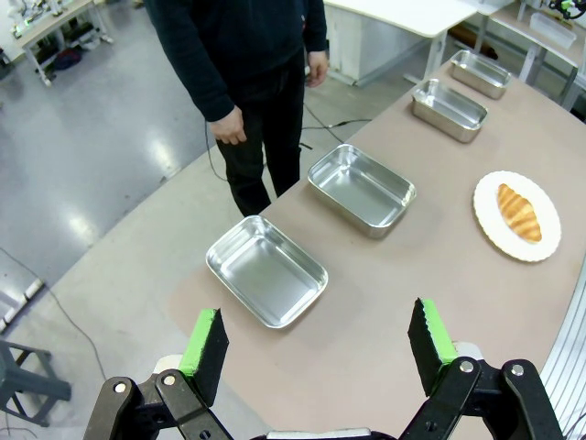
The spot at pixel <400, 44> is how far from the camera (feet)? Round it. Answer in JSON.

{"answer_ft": 7}

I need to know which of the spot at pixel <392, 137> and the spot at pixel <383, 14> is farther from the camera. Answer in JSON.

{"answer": "spot at pixel <383, 14>"}

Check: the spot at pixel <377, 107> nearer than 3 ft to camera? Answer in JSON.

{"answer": false}

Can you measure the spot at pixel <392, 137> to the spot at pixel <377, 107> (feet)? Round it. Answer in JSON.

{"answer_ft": 5}

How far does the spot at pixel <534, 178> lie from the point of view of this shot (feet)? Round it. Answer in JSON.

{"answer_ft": 2}

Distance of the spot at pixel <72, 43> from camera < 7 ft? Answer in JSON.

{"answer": false}

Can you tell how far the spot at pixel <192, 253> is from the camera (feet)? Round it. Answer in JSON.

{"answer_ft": 5}

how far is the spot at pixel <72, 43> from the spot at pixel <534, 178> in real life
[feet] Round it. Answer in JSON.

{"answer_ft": 16}

